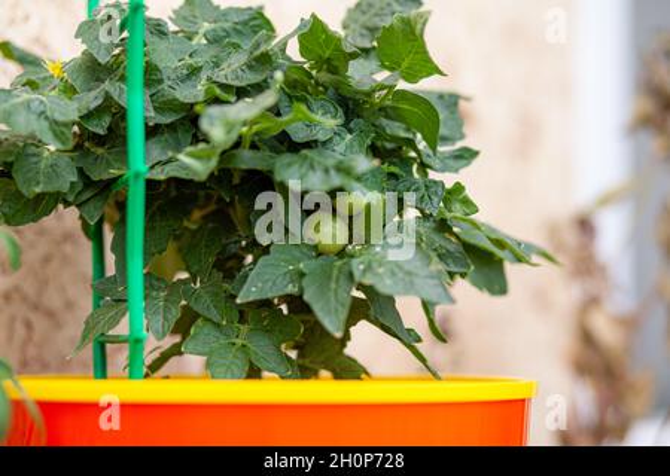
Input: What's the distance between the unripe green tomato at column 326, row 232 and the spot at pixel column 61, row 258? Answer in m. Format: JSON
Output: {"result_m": 0.34}
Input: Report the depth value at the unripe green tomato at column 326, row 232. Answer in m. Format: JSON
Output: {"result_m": 0.85}
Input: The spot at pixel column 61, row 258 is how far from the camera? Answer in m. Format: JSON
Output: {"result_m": 1.12}
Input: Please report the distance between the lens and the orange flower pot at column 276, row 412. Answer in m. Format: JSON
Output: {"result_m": 0.79}
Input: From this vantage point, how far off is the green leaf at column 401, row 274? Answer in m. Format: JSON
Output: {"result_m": 0.80}
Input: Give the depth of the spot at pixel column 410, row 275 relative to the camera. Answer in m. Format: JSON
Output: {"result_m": 0.80}
